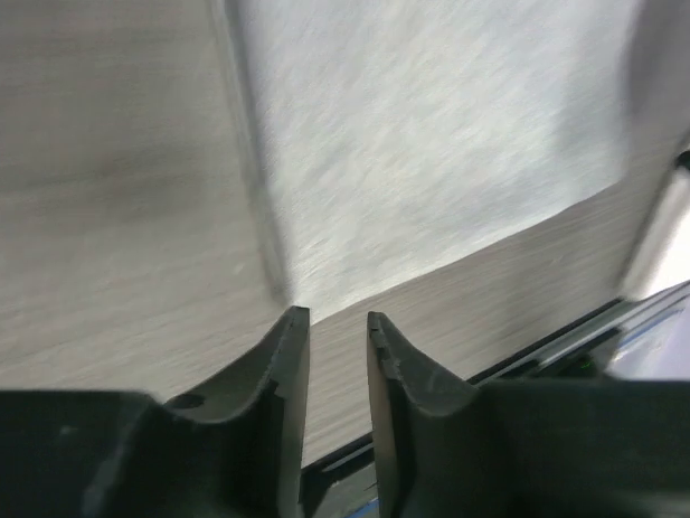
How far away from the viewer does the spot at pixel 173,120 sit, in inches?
6.2 inches
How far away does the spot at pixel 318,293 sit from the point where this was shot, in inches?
9.3 inches
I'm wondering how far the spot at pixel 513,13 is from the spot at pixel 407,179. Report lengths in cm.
9.6 centimetres
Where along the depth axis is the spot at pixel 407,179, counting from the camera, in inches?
8.9 inches
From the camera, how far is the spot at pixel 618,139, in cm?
33.6 centimetres
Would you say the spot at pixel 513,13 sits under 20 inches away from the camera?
yes
